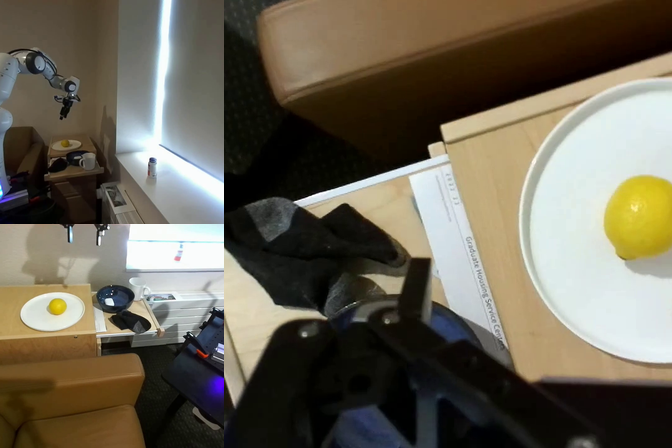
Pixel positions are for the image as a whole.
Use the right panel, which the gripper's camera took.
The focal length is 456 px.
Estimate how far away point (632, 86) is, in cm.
41.1
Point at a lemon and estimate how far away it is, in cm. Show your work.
Location: (645, 216)
Edge pixels: (639, 174), (652, 257)
Span in pixels = sqrt((652 - 639)^2 + (257 - 174)^2) = 84 px
True span: about 7.1 cm
Distance = focal length * true span / span in pixels = 456 * 7.1 / 84 = 38.5 cm
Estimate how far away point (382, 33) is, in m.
0.467
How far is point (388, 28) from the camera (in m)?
0.467
